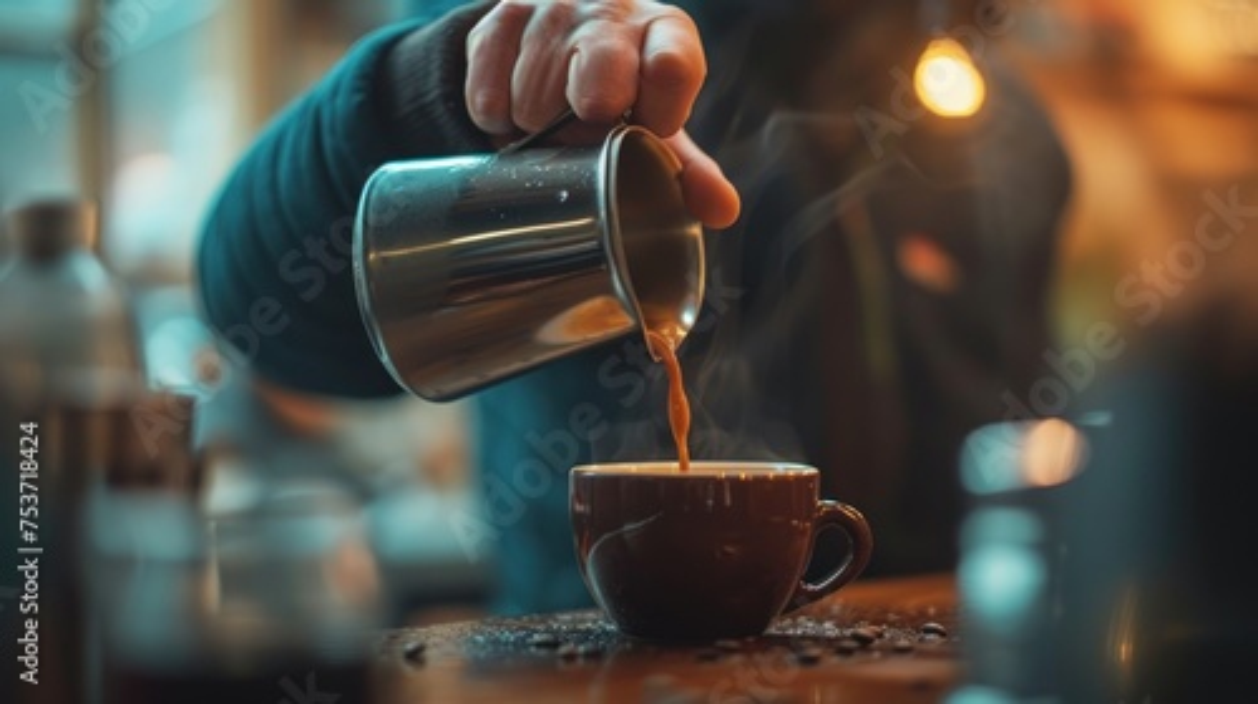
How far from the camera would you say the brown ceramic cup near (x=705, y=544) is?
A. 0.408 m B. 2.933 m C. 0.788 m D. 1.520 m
C
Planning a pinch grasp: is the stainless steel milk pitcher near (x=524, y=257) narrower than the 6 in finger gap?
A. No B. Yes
B
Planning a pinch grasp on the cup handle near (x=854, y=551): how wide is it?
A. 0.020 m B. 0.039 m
A
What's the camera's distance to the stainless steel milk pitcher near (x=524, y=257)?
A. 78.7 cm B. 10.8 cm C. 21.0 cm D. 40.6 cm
A
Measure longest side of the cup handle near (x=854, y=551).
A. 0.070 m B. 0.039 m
B
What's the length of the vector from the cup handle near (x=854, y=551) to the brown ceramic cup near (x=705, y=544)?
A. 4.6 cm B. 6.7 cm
B
